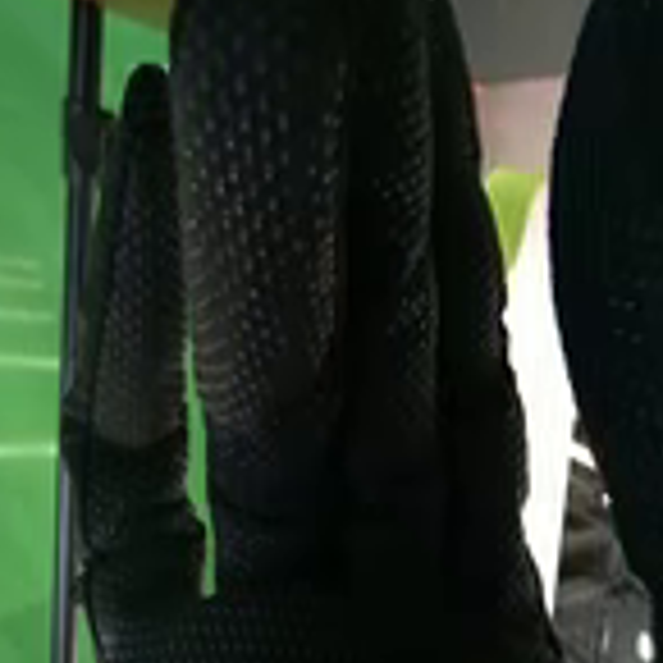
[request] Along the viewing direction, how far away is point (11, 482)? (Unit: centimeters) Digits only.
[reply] 112
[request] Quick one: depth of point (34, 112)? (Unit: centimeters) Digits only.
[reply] 106
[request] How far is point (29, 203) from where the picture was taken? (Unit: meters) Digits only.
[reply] 1.07
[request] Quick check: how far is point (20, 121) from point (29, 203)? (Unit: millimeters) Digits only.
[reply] 95
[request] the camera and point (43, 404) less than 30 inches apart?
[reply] no
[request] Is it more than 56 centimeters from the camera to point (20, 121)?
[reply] yes
